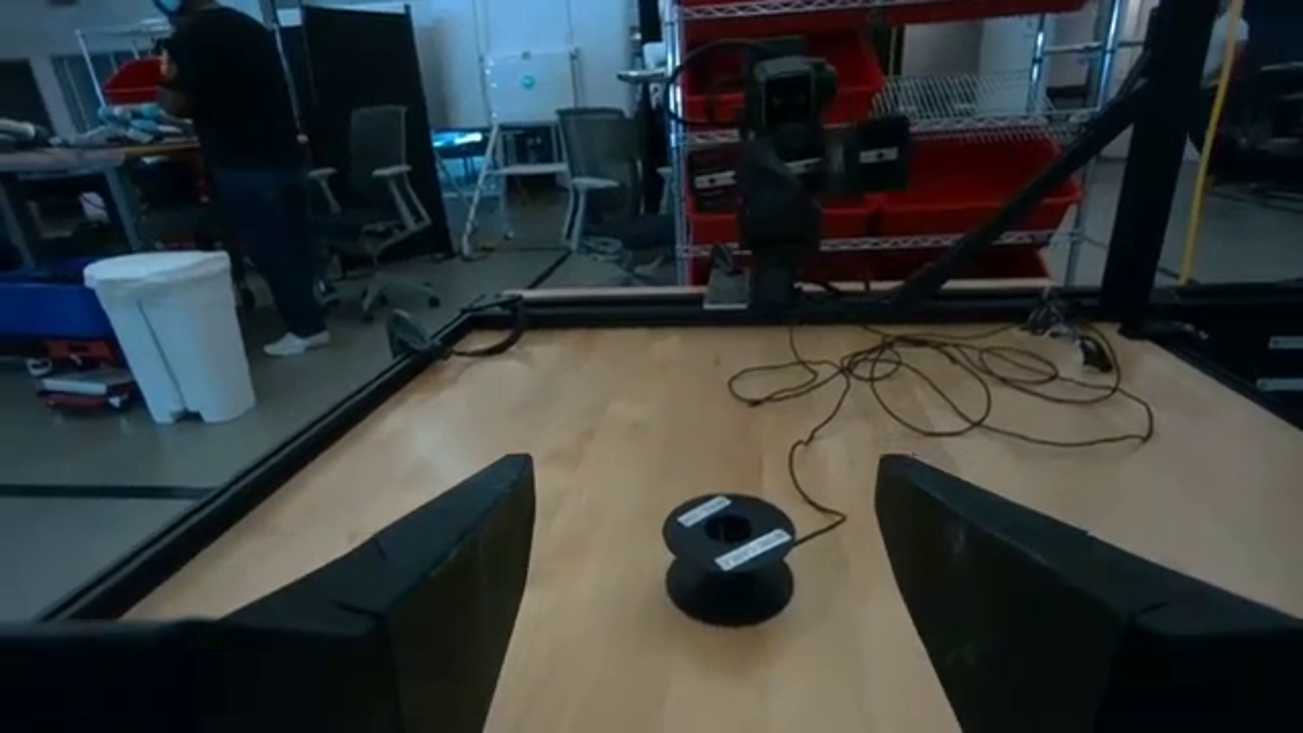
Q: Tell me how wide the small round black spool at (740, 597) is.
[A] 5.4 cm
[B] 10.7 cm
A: A
